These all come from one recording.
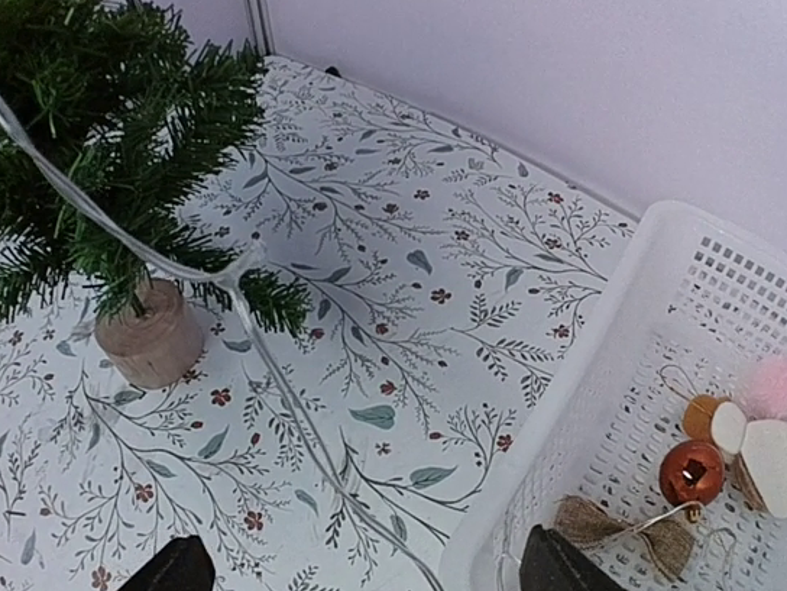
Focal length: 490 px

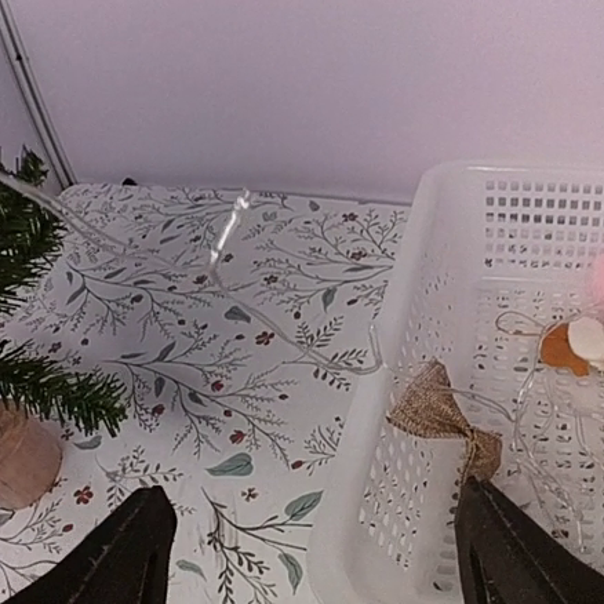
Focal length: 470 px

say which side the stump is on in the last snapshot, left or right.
left
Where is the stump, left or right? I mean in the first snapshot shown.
left
